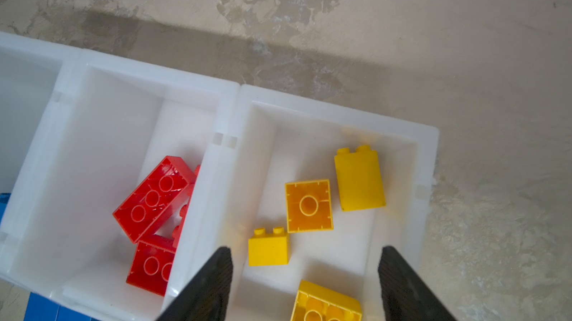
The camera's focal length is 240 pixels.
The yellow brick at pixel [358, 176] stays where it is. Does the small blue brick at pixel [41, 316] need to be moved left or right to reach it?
Right

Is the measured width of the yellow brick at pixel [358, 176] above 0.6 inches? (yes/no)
Yes

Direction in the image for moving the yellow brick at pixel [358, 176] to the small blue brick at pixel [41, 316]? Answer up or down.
Down

